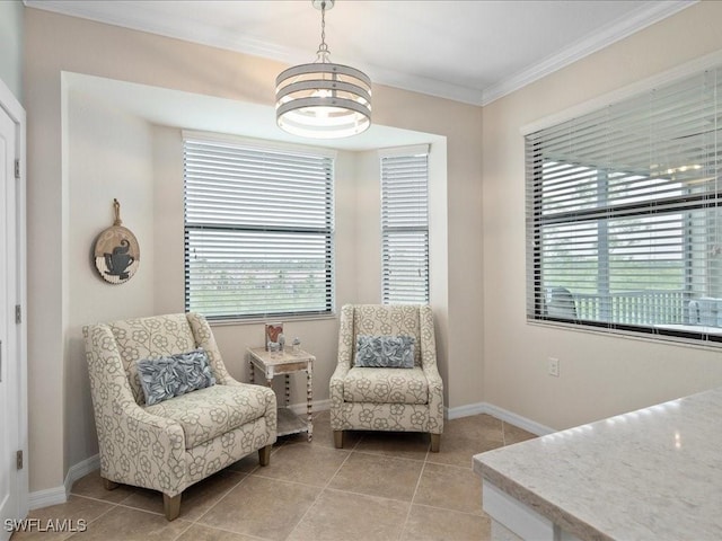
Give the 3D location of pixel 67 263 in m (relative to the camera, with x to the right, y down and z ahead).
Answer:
(-1.71, -0.04, 2.41)

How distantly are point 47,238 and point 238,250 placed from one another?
1457 mm

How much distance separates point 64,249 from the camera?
7.72 feet

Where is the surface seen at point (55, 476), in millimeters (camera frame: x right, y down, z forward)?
(-1686, 1137, 2285)

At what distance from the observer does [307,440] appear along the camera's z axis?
123 inches

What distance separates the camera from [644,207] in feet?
8.19

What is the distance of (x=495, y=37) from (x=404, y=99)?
0.81 m

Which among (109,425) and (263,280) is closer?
(109,425)

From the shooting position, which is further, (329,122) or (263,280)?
(263,280)

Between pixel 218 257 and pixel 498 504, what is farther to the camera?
pixel 218 257

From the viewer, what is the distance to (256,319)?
3.58 metres

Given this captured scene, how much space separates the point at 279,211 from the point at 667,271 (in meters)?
2.88

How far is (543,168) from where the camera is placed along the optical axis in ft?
10.3

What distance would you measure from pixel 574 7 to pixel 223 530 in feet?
11.4

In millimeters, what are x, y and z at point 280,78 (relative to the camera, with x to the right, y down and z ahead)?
(-411, -980, 2107)

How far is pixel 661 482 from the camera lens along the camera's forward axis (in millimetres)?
786

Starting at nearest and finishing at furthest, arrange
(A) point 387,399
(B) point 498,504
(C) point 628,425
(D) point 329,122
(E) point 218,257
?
1. (B) point 498,504
2. (C) point 628,425
3. (D) point 329,122
4. (A) point 387,399
5. (E) point 218,257

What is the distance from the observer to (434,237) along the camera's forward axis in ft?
12.1

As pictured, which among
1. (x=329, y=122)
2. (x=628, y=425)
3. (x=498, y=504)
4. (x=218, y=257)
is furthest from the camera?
(x=218, y=257)

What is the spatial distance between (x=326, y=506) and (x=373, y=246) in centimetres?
229

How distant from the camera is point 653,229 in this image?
8.07 ft

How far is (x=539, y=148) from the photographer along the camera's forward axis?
317 centimetres

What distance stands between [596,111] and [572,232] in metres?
0.82
